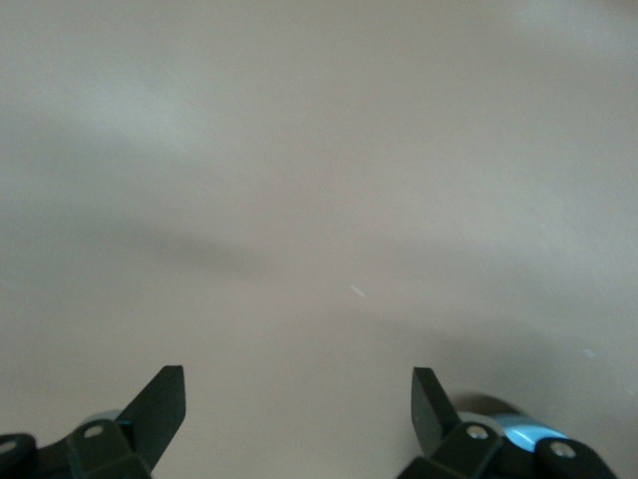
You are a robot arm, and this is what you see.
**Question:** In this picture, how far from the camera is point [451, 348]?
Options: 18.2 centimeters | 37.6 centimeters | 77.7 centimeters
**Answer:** 37.6 centimeters

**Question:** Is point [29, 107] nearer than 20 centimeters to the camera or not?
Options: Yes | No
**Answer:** No

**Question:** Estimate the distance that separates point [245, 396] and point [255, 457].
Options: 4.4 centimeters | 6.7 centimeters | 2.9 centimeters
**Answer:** 6.7 centimeters

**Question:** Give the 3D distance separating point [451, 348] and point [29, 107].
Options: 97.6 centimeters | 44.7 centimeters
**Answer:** 44.7 centimeters

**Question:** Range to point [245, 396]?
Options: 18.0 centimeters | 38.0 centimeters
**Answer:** 38.0 centimeters

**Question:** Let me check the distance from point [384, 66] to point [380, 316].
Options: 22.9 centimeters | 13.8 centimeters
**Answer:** 22.9 centimeters

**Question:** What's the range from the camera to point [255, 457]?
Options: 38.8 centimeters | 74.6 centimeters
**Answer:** 38.8 centimeters

